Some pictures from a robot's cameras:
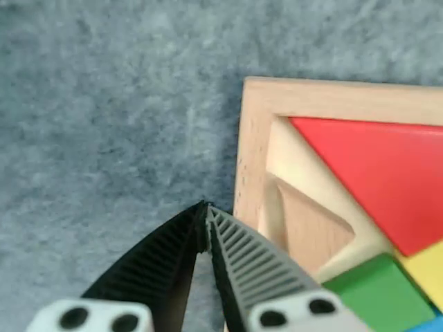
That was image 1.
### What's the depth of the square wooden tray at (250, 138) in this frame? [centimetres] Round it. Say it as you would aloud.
ten centimetres

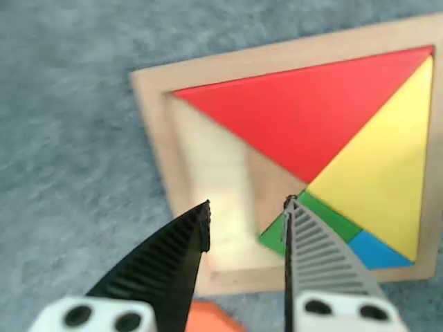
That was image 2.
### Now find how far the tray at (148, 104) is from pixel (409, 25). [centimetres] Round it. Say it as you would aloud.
ten centimetres

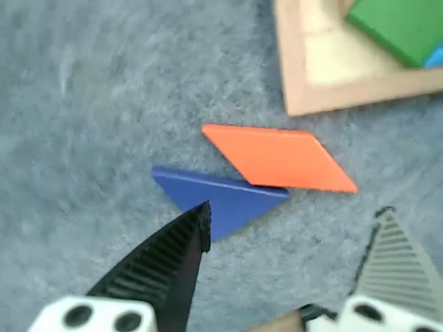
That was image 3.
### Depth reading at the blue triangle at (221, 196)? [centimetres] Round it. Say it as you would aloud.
fifteen centimetres

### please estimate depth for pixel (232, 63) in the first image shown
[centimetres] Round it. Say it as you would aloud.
ten centimetres

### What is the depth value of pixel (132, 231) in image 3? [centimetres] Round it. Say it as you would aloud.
seventeen centimetres

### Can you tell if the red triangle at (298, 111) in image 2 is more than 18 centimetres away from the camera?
no

